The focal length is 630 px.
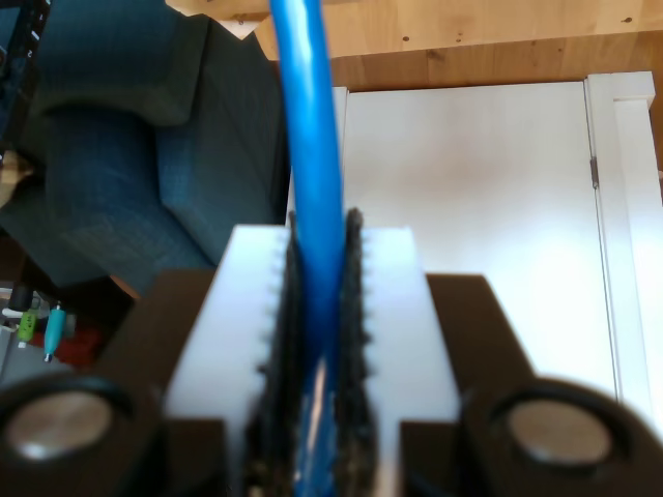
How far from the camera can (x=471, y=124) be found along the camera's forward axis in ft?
6.439

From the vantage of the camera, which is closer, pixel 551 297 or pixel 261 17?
pixel 261 17

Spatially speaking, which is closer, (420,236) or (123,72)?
(123,72)

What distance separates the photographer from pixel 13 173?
5.389ft

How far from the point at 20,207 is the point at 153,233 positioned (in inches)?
27.26

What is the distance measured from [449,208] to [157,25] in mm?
1001

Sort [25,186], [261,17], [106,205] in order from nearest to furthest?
[261,17]
[106,205]
[25,186]

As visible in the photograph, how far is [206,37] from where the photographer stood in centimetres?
131.7

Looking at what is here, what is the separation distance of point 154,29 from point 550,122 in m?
1.238

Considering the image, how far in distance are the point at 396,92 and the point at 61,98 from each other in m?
1.154

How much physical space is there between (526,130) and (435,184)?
324 mm

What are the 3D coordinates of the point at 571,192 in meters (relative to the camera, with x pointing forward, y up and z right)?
(1.823, 0.156, 0.667)

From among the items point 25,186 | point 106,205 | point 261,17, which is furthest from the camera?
point 25,186

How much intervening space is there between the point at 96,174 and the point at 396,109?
115.6 cm

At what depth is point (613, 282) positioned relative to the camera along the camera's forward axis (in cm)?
170.4

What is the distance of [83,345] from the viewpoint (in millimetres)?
3128

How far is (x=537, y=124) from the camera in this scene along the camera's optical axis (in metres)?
1.926

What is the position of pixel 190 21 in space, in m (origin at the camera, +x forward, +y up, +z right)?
(1.237, 0.438, -0.290)

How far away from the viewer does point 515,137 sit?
1921mm

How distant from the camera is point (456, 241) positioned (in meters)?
1.818

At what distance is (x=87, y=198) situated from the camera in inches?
42.07

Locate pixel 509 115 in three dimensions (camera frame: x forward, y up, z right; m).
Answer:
(1.954, 0.403, 0.524)

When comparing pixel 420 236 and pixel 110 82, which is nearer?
pixel 110 82
